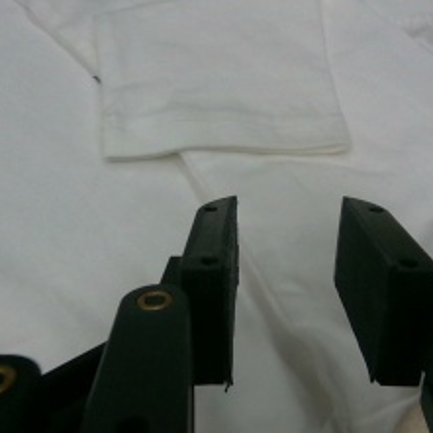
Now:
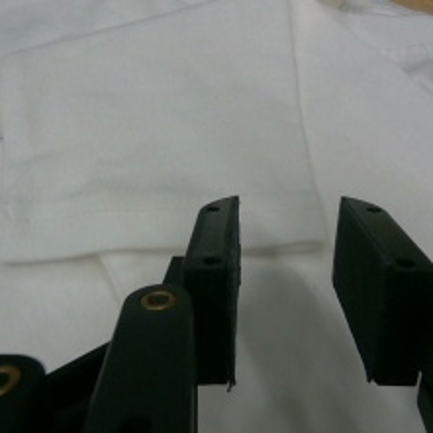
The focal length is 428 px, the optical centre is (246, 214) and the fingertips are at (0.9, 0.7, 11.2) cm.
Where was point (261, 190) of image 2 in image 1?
[299, 112]
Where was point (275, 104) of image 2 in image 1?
[308, 54]
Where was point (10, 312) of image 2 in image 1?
[113, 193]
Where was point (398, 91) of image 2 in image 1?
[404, 48]
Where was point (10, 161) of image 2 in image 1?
[108, 87]
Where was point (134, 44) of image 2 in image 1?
[195, 9]
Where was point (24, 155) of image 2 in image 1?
[118, 84]
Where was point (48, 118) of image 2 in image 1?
[133, 59]
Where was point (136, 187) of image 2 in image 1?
[205, 106]
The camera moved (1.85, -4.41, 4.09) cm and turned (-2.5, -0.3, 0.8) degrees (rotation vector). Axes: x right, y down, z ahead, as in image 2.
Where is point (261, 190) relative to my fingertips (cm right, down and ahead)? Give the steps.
Same point in image 1: (299, 112)
Lens distortion: small
Corrected for the turn = (299, 112) rotated by (2.5, 0.3, -0.8) degrees = (300, 91)
Disparity in y = 91 − 190 = -99 px
Pixels from centre = 91 − 214 = -123 px
Depth = (focal length × move down − pixels from centre × move ahead) ÷ disparity = (428 × (-4.41) − (-123) × 4.09) ÷ (-99) = (-1887.48 − (-503.07)) ÷ (-99) = -1384.41 ÷ (-99) = 14.0 cm
Right of the camera = (x − centre x) × depth ÷ focal length = (261 − 246) × 14.0 ÷ 428 = 0.5 cm
Down from the camera = (y − centre y) × depth ÷ focal length = (190 − 214) × 14.0 ÷ 428 = -0.8 cm
Offset = (right, down, depth) − fingertips = (0.5, -0.8, 14.0) − (0.9, 0.7, 11.2) = (-0.4, -1.5, 2.8) cm
Between the fingers? no
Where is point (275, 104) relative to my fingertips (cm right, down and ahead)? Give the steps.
Same point in image 1: (308, 54)
Lens distortion: small
Corrected for the turn = (308, 54) rotated by (2.5, 0.3, -0.8) degrees = (309, 31)
Disparity in y = 31 − 104 = -73 px
Pixels from centre = 31 − 214 = -183 px
Depth = (focal length × move down − pixels from centre × move ahead) ÷ disparity = (428 × (-4.41) − (-183) × 4.09) ÷ (-73) = (-1887.48 − (-748.47)) ÷ (-73) = -1139.01 ÷ (-73) = 15.6 cm
Right of the camera = (x − centre x) × depth ÷ focal length = (275 − 246) × 15.6 ÷ 428 = 1.1 cm
Down from the camera = (y − centre y) × depth ÷ focal length = (104 − 214) × 15.6 ÷ 428 = -4.0 cm
Offset = (right, down, depth) − fingertips = (1.1, -4.0, 15.6) − (0.9, 0.7, 11.2) = (0.2, -4.7, 4.4) cm
Between the fingers? no
